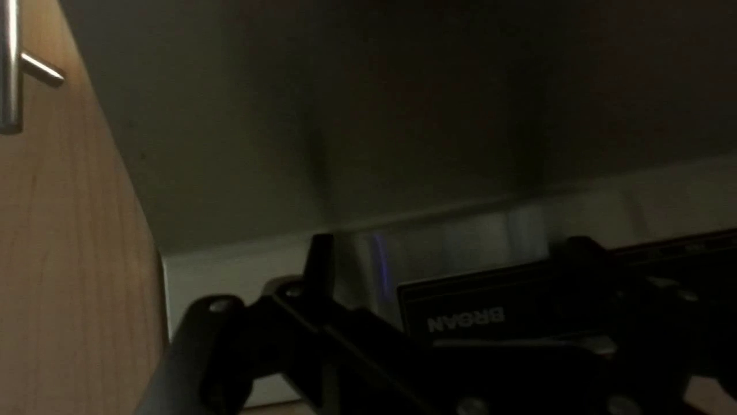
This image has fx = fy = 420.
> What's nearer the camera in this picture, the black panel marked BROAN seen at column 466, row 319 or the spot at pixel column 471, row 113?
The spot at pixel column 471, row 113 is in front.
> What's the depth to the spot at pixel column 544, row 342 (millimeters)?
It's 161 millimeters away.
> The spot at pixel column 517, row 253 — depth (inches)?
About 6.6 inches.
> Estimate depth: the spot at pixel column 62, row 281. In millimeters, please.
191 millimeters from the camera.
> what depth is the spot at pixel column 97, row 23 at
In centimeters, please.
That's 9.2 centimeters.
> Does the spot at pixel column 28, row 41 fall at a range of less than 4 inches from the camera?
No.
